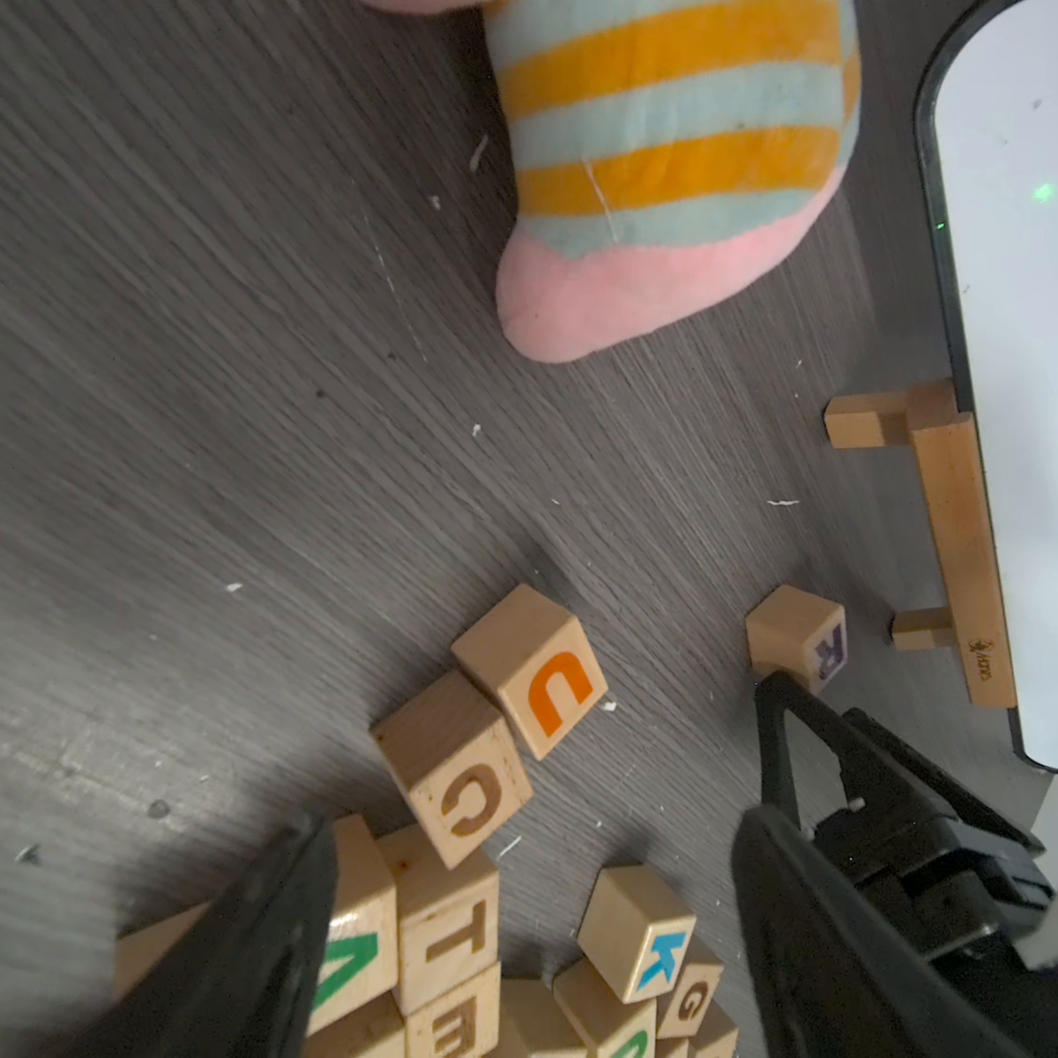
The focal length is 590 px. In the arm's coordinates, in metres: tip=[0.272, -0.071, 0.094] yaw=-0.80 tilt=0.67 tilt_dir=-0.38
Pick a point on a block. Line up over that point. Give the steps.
Block: at (528, 655)
Where the gripper would land: (348, 658)
Error right in the picture ~ 0.039 m
Error up in the picture ~ 0.000 m
Picture right, in the arm's axes = (cos(yaw), sin(yaw)) = (cos(-0.80), sin(-0.80)) = (0.697, -0.717)
Picture up, in the arm's axes = (-sin(yaw), cos(yaw)) = (0.717, 0.697)
Move = error right * picture right + error up * picture up = 0.039 * (0.697, -0.717) + 0.000 * (0.717, 0.697) = (0.027, -0.028) m
Target = tip + move = (0.272, -0.071) + (0.027, -0.028) = (0.299, -0.099) m
Distance to move = sqrt(0.027**2 + (-0.028)**2) = 0.039 m
Lined up before the move (within 0.02 m)? 0.039 >= 0.02, so no
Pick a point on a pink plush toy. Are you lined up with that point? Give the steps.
Pink plush toy: at (681, 112)
Where the gripper would land: (348, 658)
Error right in the picture ~ 0.043 m
Error up in the picture ~ 0.112 m
Picture right, in the arm's axes = (cos(yaw), sin(yaw)) = (cos(-0.80), sin(-0.80)) = (0.697, -0.717)
Picture up, in the arm's axes = (-sin(yaw), cos(yaw)) = (0.717, 0.697)
Move = error right * picture right + error up * picture up = 0.043 * (0.697, -0.717) + 0.112 * (0.717, 0.697) = (0.110, 0.047) m
Target = tip + move = (0.272, -0.071) + (0.110, 0.047) = (0.382, -0.024) m
Distance to move = sqrt(0.110**2 + 0.047**2) = 0.120 m
Lined up (within 0.02 m)? 0.120 >= 0.02, so no
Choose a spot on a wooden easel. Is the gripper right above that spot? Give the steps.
Wooden easel: at (869, 420)
Where the gripper would land: (348, 658)
Error right in the picture ~ 0.224 m
Error up in the picture ~ 0.050 m
Picture right, in the arm's axes = (cos(yaw), sin(yaw)) = (cos(-0.80), sin(-0.80)) = (0.697, -0.717)
Picture up, in the arm's axes = (-sin(yaw), cos(yaw)) = (0.717, 0.697)
Move = error right * picture right + error up * picture up = 0.224 * (0.697, -0.717) + 0.050 * (0.717, 0.697) = (0.192, -0.126) m
Target = tip + move = (0.272, -0.071) + (0.192, -0.126) = (0.464, -0.197) m
Distance to move = sqrt(0.192**2 + (-0.126)**2) = 0.230 m
Lined up (within 0.02 m)? 0.230 >= 0.02, so no
